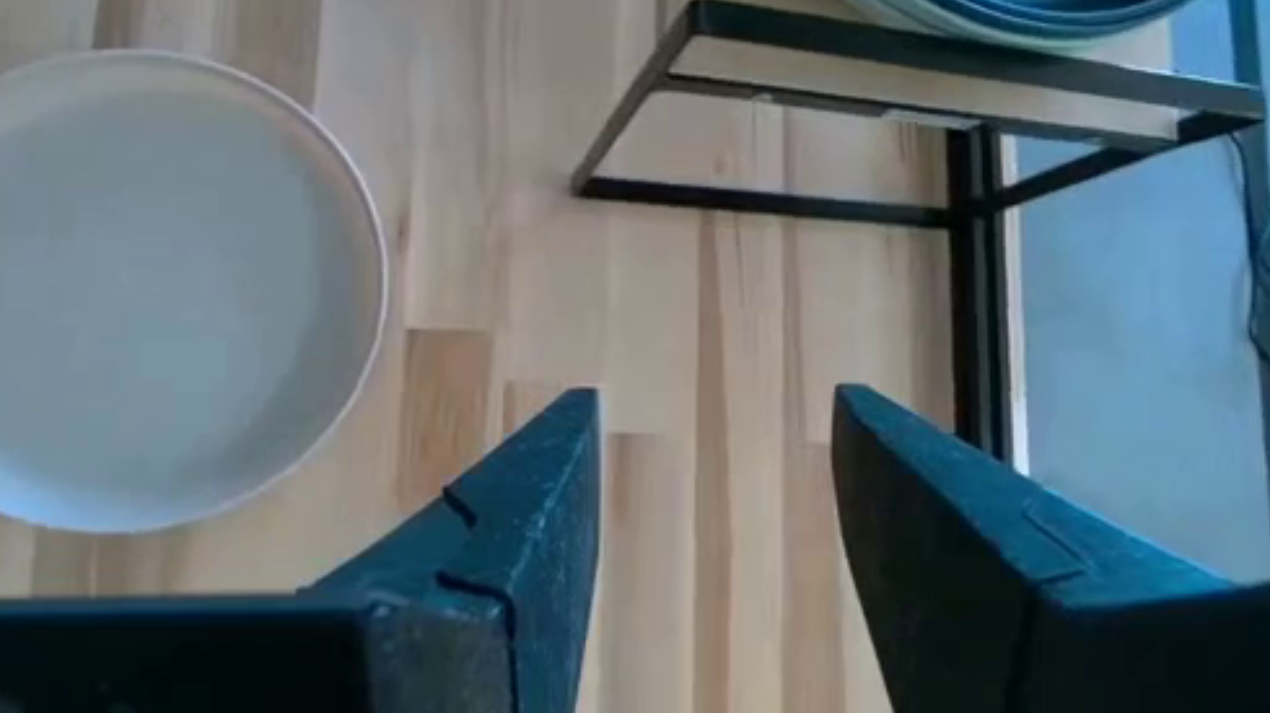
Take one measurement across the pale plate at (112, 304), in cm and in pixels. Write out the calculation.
True size ≈ 18.7 cm
Edges: (114, 53), (114, 530)
Size in the image = 530 − 53 = 477 px
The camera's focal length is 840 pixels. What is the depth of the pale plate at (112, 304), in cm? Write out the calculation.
Depth = focal length × true size ÷ size in the image = 840 × 18.7 ÷ 477 = 32.9 cm
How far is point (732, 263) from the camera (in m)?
0.412
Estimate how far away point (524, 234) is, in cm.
38.5
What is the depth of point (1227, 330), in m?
1.616
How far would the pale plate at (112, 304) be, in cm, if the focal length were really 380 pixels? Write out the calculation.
Depth = focal length × true size ÷ size in the image = 380 × 18.7 ÷ 477 = 14.9 cm
